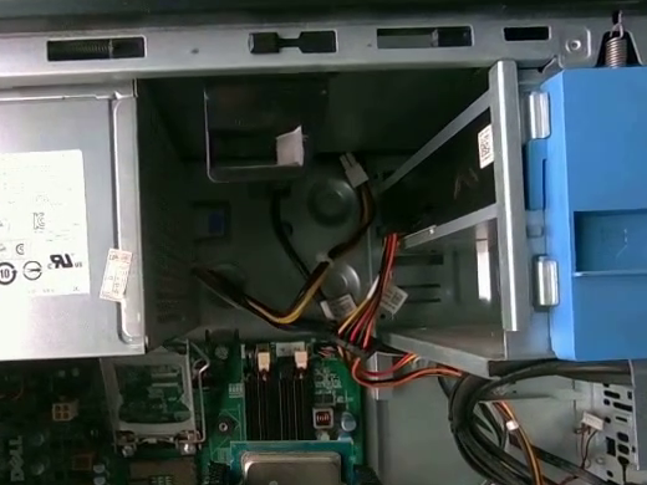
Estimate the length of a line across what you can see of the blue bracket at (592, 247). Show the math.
True size ≈ 8.1 cm
Edge pixels: (592, 69), (592, 360)
Size in the image = 360 - 69 = 291 px
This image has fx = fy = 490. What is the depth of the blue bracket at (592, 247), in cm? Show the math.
Distance from the camera = focal length * true size / size in the image = 490 * 8.1 / 291 = 13.6 cm
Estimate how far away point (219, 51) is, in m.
0.14
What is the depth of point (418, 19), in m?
0.14
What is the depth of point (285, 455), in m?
0.15
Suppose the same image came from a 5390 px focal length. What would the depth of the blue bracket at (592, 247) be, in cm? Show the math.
Distance from the camera = focal length * true size / size in the image = 5390 * 8.1 / 291 = 150.0 cm
